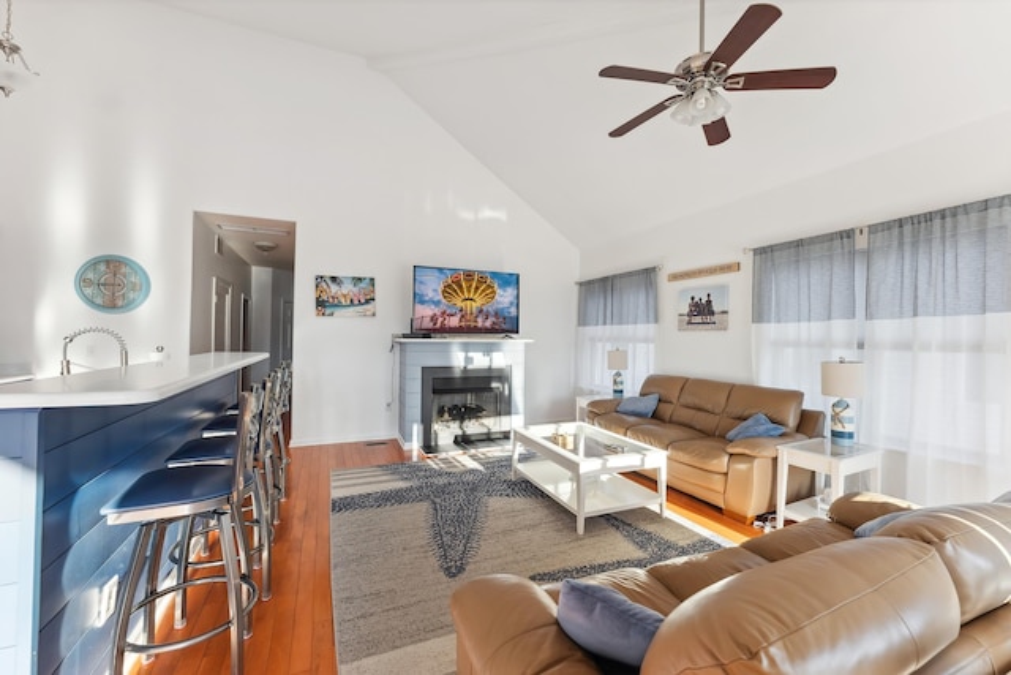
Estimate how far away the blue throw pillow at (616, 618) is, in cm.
90.8
